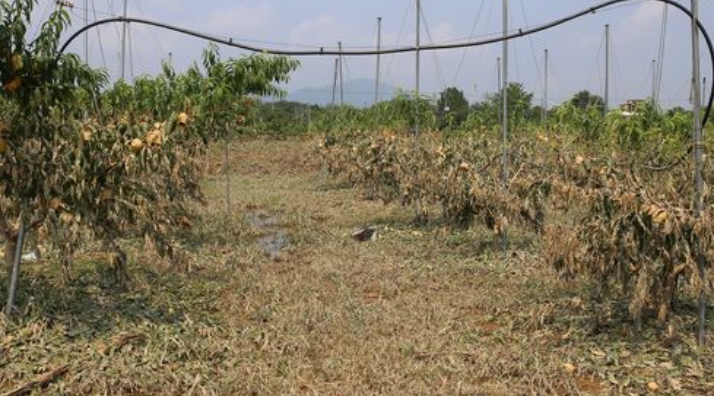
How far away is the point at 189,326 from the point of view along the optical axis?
564 cm

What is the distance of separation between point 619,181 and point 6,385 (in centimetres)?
434

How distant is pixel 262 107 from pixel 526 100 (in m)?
11.1

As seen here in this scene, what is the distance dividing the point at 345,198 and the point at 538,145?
14.5ft

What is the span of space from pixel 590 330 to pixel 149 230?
3.46m

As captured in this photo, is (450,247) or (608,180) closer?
(608,180)

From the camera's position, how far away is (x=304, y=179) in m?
17.6

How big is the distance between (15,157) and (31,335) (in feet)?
4.20

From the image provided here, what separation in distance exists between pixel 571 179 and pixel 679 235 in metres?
1.87

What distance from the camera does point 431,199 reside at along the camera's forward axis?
381 inches

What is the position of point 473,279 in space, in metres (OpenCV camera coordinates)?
(1.15, 0.80, 7.40)

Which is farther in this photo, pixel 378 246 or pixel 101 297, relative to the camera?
pixel 378 246

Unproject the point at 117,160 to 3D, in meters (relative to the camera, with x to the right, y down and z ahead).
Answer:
(-1.73, -0.28, 5.35)

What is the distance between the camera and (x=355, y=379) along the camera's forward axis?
15.6 ft

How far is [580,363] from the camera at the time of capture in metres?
5.10

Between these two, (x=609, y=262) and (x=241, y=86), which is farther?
(x=241, y=86)

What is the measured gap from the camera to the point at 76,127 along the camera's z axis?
5448 millimetres

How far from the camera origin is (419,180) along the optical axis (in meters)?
10.1

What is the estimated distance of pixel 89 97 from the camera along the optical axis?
618cm

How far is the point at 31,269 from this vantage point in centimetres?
698

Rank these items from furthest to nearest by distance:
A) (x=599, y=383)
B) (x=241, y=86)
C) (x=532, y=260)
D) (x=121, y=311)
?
(x=241, y=86), (x=532, y=260), (x=121, y=311), (x=599, y=383)

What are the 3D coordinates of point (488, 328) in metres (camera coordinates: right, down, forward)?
(1.03, 1.02, 5.92)

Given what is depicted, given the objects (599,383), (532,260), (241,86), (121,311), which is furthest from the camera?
(241,86)
